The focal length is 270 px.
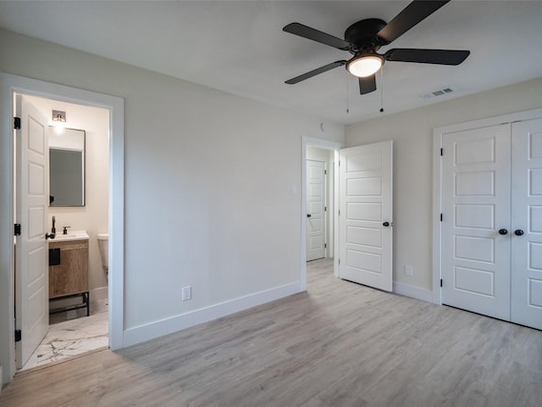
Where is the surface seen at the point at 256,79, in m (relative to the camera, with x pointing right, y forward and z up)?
(-0.15, 2.74, 1.26)

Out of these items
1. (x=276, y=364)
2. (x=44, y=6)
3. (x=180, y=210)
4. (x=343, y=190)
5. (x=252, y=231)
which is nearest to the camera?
(x=44, y=6)

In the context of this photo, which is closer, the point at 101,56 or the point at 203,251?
the point at 101,56

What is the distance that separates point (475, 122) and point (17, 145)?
447cm

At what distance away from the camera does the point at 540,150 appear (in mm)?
2769

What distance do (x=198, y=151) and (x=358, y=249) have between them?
2794 millimetres

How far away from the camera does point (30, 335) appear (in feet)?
7.21

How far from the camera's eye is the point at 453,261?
3.36 metres

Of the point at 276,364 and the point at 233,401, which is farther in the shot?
the point at 276,364

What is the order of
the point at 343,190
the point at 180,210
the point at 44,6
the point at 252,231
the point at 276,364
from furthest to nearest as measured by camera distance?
the point at 343,190
the point at 252,231
the point at 180,210
the point at 276,364
the point at 44,6

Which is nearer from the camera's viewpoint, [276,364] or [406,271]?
[276,364]

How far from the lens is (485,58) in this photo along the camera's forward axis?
7.78 ft

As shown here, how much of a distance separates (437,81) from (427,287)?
2482mm

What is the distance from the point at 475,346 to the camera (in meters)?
2.49

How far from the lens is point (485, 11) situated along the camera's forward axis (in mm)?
1767

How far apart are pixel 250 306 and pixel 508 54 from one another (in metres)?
3.49

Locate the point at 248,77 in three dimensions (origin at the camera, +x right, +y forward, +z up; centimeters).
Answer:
(-23, 270, 126)

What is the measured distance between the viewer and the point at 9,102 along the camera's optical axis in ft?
6.23

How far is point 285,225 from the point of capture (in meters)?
3.67

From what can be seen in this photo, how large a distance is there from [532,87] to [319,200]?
144 inches

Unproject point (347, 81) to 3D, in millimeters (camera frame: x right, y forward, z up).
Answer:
(777, 2791, 1253)

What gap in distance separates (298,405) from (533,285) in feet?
9.06

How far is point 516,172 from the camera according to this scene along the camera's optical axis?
2.89m
